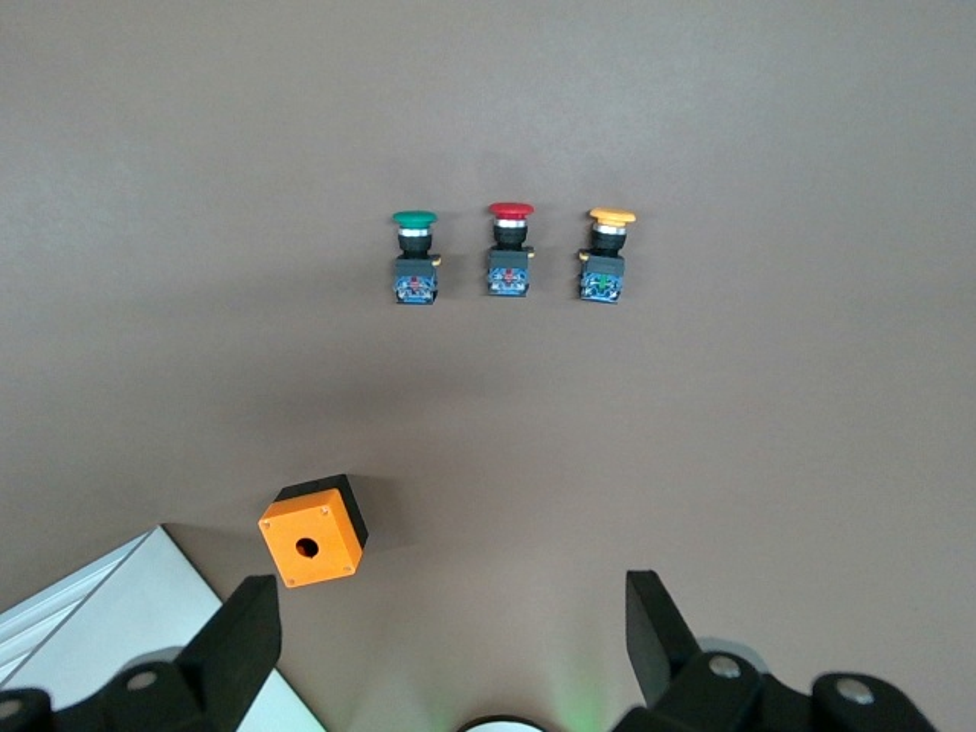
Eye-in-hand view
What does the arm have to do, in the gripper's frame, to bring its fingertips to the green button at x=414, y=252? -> left: 5.2 cm, up: 11.9 cm and forward: 36.0 cm
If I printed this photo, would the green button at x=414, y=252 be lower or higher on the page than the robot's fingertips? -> higher
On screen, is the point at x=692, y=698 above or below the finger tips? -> below
